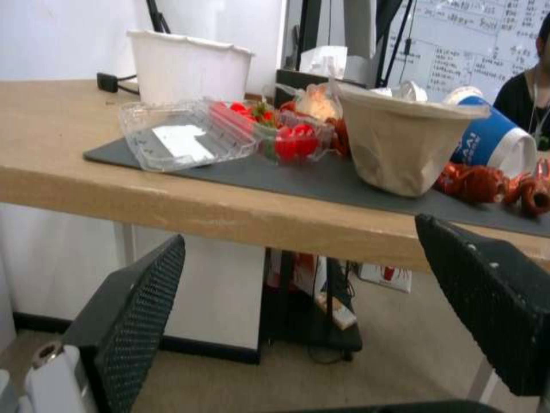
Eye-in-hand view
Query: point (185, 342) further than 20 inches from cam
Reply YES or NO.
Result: YES
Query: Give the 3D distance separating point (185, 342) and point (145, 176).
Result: Roughly 36.8 inches in a straight line.
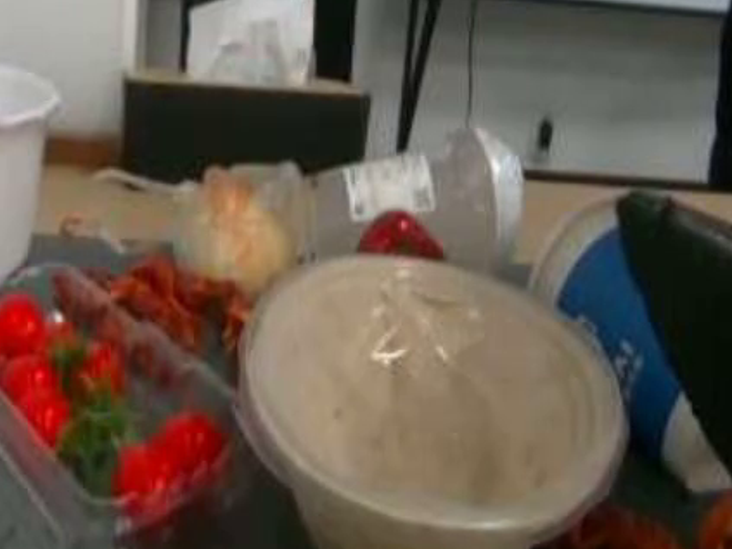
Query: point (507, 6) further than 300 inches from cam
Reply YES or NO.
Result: NO
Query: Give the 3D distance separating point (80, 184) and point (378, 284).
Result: Roughly 15.8 inches in a straight line.
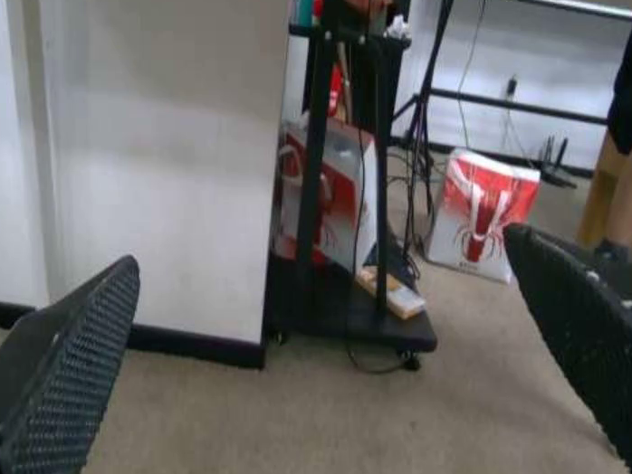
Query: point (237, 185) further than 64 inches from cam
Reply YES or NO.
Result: NO
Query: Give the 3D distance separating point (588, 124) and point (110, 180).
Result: Roughly 117.8 inches in a straight line.
